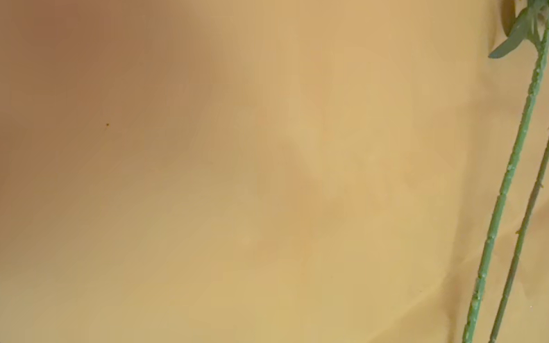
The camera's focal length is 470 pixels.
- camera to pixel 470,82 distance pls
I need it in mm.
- 329 mm
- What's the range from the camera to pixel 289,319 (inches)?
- 8.7 in
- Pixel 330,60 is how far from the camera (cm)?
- 23.8 cm
